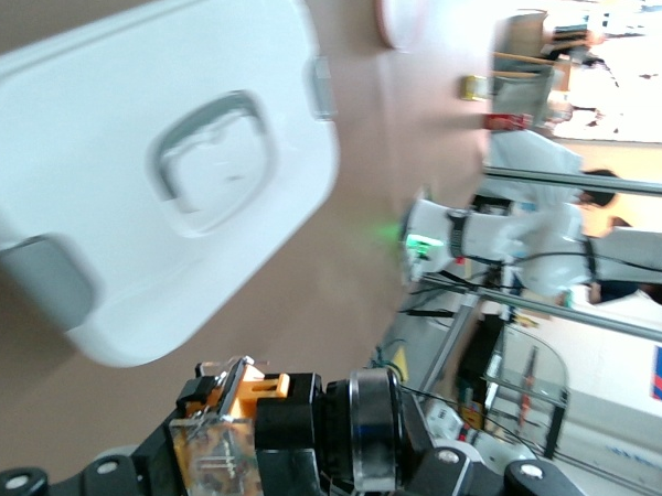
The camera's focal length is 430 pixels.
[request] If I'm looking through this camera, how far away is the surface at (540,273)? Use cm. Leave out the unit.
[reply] 102
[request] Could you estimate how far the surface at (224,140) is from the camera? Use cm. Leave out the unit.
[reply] 36
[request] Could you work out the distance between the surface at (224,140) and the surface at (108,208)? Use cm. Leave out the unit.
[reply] 12
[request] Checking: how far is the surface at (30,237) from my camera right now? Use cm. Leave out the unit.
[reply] 25
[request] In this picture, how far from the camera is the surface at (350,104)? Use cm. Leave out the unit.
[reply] 81
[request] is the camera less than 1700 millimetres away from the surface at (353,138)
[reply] yes
